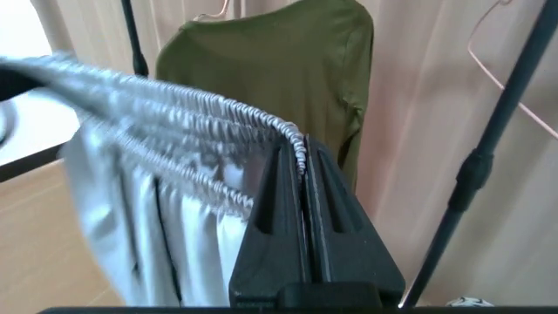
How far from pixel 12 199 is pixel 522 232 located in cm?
198.7

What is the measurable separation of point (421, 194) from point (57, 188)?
1655mm

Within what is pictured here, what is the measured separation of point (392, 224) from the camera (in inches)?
29.42

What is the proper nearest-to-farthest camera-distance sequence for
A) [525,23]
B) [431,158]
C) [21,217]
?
[525,23] → [431,158] → [21,217]

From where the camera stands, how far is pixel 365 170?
0.700 metres

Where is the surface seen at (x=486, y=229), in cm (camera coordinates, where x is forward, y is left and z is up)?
(64.0, -48.1, -16.7)

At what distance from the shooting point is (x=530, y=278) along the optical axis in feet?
2.157

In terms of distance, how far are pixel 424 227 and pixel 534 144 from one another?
0.958 ft

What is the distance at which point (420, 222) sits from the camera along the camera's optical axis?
2.297 ft

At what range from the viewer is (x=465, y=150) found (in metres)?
0.566

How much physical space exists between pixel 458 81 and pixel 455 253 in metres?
0.438

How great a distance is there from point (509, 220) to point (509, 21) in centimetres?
41.6

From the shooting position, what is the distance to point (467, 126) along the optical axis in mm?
542

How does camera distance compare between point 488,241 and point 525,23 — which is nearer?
point 525,23

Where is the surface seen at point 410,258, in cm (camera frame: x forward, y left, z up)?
(76.8, -36.4, -27.8)

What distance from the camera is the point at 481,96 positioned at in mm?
507

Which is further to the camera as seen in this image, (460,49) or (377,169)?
(377,169)

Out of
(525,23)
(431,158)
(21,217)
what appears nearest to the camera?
(525,23)

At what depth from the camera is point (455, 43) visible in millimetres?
489

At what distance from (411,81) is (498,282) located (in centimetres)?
55.9

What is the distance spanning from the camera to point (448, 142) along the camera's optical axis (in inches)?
22.72

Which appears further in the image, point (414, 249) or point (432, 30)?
point (414, 249)

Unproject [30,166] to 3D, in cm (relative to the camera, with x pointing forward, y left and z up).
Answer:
(154.3, 136.6, -5.1)
